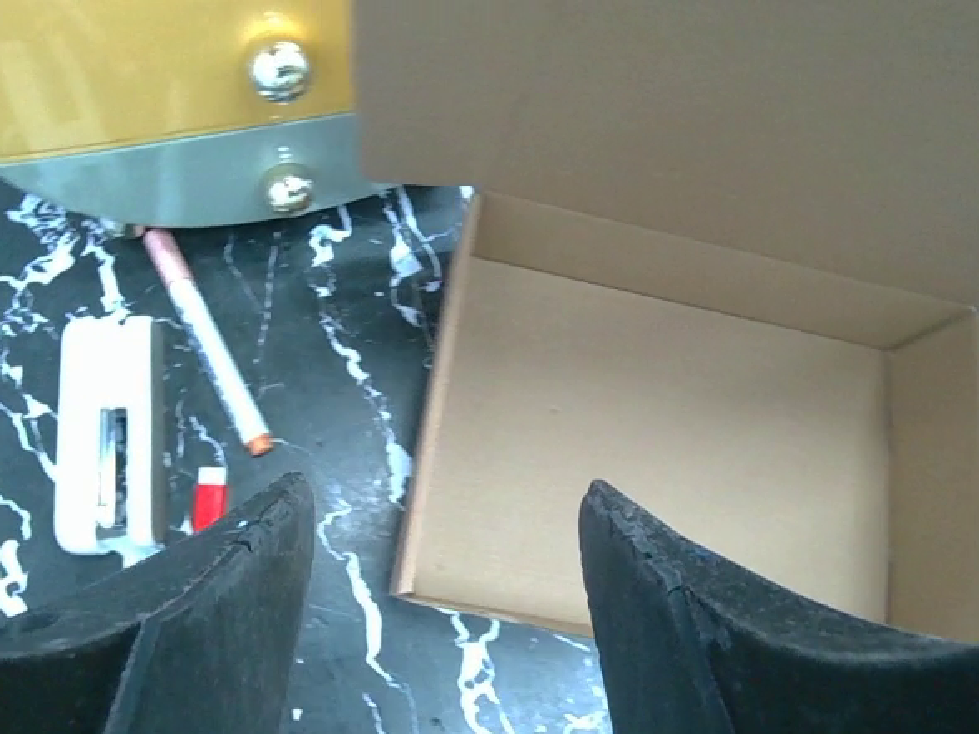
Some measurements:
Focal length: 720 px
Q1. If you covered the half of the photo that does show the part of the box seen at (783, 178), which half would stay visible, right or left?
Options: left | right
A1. left

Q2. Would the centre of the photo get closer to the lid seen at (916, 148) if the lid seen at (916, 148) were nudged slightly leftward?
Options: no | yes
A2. yes

